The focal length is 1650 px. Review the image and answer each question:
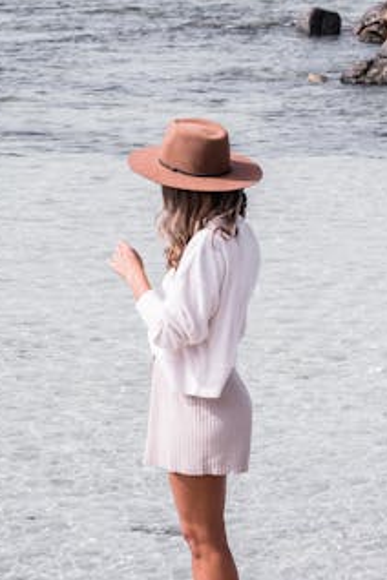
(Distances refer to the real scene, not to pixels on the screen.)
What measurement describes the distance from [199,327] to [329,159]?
1364 centimetres

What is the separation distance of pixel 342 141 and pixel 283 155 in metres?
1.21

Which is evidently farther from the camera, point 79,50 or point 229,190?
point 79,50

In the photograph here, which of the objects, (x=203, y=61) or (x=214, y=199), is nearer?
(x=214, y=199)

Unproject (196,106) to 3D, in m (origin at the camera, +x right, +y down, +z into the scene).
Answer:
(0.04, -2.47, 22.17)

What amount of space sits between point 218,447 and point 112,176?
12.2 metres

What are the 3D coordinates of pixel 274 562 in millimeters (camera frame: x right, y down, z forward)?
(365, 1223, 7415)

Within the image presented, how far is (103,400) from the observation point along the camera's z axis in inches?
385

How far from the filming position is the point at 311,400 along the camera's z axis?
9.77 meters

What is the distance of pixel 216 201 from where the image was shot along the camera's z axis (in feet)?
15.5

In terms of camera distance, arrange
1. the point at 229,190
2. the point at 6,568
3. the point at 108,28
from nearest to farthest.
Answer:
the point at 229,190, the point at 6,568, the point at 108,28

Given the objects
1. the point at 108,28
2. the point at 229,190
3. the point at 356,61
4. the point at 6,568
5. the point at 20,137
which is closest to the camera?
the point at 229,190

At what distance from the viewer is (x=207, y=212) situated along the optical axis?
4725 mm

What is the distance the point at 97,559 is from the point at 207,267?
10.2ft

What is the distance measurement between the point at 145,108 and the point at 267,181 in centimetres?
537

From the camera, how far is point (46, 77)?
2481 centimetres

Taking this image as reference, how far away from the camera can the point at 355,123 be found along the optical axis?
2071cm

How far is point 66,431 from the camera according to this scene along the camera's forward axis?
30.3ft

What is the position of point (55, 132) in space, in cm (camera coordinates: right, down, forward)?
(-164, -189, 1974)

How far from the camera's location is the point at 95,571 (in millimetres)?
7313

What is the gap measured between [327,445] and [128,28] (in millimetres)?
23098

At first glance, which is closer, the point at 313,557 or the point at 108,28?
the point at 313,557

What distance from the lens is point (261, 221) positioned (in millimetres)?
15057
